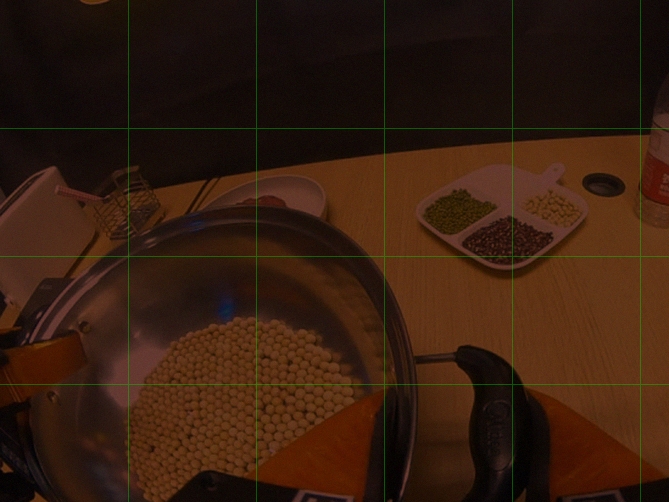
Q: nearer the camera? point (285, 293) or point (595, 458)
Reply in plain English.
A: From the camera's viewpoint, the closer of point (285, 293) and point (595, 458) is point (595, 458).
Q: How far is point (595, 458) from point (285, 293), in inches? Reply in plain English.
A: The segment joining point (595, 458) and point (285, 293) has a length of 7.8 inches.
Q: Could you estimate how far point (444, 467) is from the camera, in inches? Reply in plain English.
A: Point (444, 467) sits 8.6 inches from the camera.
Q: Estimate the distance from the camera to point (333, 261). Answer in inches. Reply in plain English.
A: The range from the camera to point (333, 261) is 8.0 inches.
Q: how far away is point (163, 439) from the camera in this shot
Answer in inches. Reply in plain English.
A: From the lens, point (163, 439) is about 8.1 inches away.
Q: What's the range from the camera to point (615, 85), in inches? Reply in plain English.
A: The estimated depth of point (615, 85) from the camera is 17.3 inches.
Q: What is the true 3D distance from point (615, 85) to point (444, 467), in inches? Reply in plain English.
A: From point (615, 85) to point (444, 467) it is 24.6 inches.
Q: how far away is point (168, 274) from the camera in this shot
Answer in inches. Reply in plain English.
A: Judging by eye, point (168, 274) is 10.6 inches from the camera.
